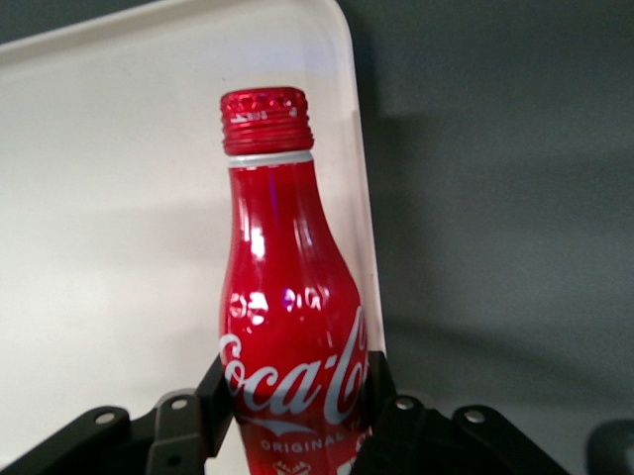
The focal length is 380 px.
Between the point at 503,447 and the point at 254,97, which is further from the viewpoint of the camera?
the point at 254,97

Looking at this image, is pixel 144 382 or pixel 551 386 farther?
pixel 144 382

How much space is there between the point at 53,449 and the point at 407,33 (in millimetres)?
188

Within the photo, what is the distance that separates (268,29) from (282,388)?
160 millimetres

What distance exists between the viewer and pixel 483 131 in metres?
0.163

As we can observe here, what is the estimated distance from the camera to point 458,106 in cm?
16.4

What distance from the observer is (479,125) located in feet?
0.536

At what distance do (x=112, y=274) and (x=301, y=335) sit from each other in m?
0.159

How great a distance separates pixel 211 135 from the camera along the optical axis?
19.6 centimetres

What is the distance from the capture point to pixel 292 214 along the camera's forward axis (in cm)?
11.5

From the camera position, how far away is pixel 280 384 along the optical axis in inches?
4.64

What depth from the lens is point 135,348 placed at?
227mm

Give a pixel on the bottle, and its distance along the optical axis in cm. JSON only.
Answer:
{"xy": [288, 307], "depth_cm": 11.5}

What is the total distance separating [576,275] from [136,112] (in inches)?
8.99

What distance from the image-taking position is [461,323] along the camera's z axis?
0.587 ft

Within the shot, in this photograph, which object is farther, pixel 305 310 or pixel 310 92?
pixel 310 92

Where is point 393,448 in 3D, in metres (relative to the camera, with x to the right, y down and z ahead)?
(0.016, 0.045, 0.081)

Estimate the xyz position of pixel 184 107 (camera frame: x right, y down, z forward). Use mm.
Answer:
(-71, -68, 196)
